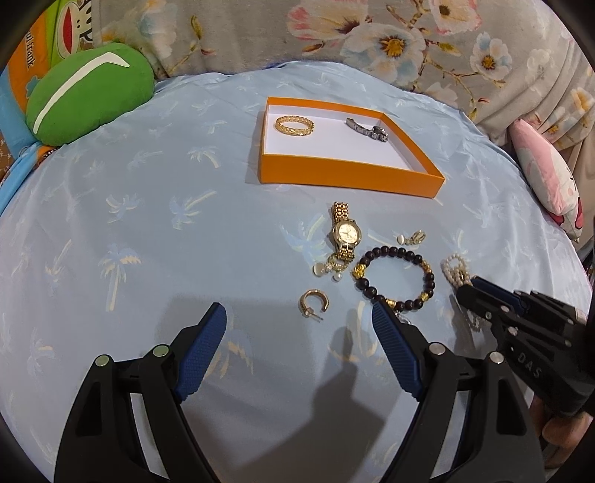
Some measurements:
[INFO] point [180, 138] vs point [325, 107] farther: point [325, 107]
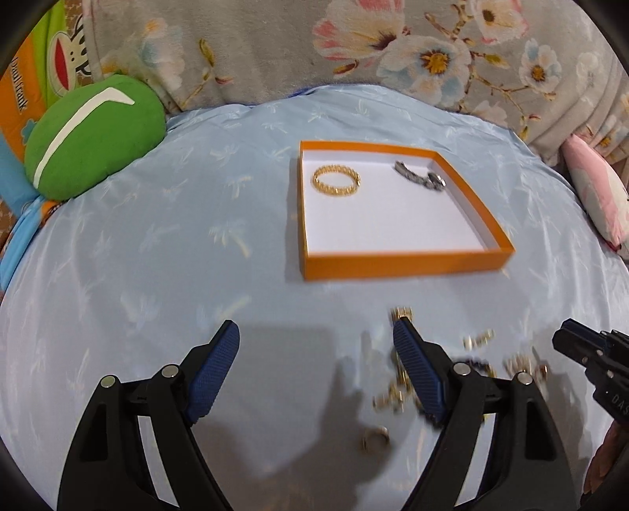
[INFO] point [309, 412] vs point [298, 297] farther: point [298, 297]
